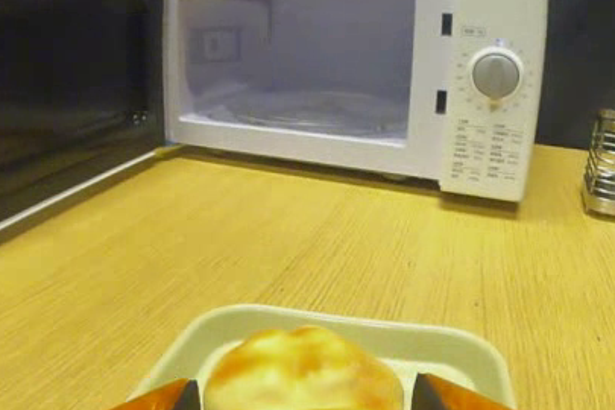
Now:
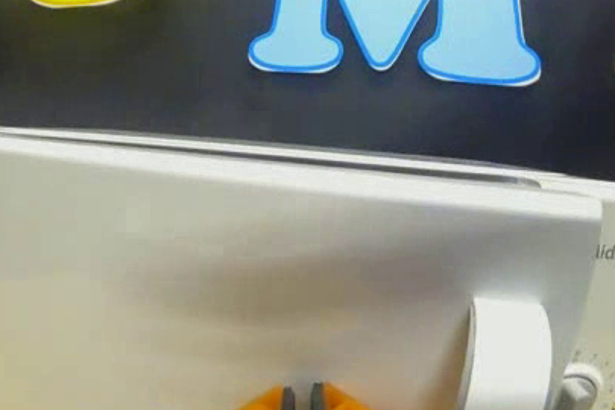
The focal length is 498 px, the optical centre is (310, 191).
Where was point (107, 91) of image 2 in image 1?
out of view
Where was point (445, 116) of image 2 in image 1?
out of view
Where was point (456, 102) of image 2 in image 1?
out of view
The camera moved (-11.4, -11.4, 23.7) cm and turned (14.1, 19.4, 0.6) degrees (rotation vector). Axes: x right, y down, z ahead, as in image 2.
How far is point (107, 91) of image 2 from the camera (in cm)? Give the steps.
Match in image 1: out of view, so can't triangulate
Estimated depth ≈ 56.3 cm
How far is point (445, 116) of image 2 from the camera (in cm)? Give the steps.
Match in image 1: out of view, so can't triangulate
Estimated depth ≈ 53.4 cm
